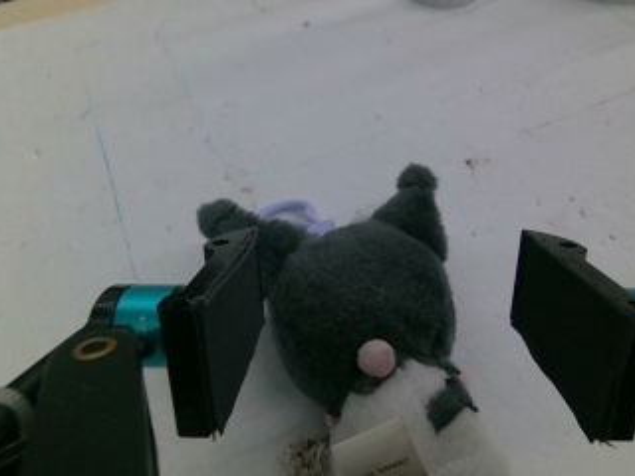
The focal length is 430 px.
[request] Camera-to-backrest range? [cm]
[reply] not in view
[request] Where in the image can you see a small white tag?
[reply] 378,449
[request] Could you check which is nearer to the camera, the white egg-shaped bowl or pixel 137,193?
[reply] no white egg-shaped bowl visible
